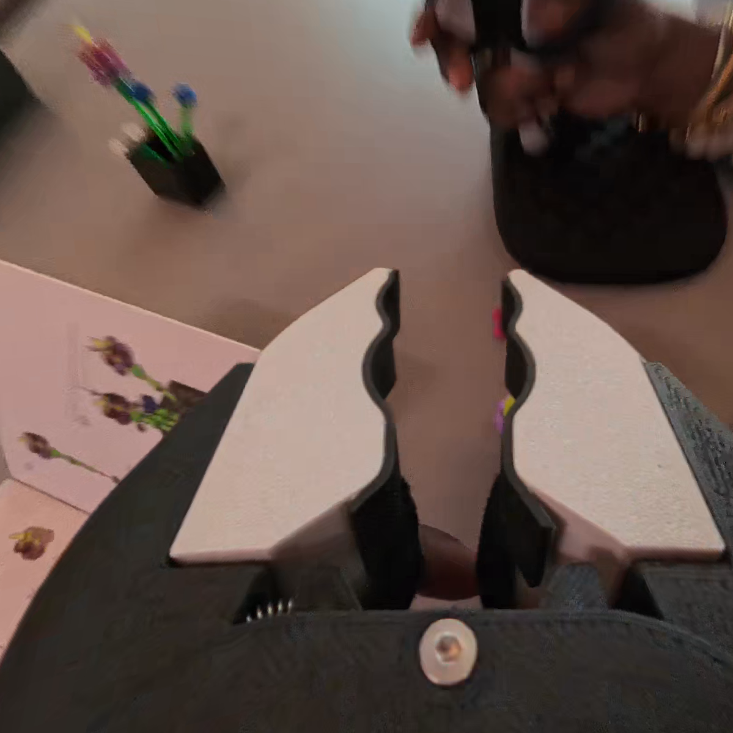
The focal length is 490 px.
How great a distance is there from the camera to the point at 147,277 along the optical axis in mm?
295

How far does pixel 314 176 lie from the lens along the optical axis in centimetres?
31.1

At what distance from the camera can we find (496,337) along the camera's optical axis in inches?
9.41

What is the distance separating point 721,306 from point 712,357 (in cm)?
3.2

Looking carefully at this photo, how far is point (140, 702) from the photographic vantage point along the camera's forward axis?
0.054 metres

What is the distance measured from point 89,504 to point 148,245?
0.482ft

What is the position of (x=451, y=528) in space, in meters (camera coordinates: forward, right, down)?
(0.206, 0.036, 0.065)

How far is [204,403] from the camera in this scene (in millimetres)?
92

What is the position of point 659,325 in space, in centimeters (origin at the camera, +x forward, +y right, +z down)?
(22.4, 14.7, -2.0)

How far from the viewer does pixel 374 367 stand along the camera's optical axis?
96mm

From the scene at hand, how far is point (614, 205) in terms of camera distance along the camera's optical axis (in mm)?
238

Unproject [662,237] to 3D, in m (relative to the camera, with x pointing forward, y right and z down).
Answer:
(0.224, 0.152, -0.066)

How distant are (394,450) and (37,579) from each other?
8.14 inches

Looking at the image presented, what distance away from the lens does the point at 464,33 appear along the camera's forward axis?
0.198 metres

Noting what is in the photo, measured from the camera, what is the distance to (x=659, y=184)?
238mm
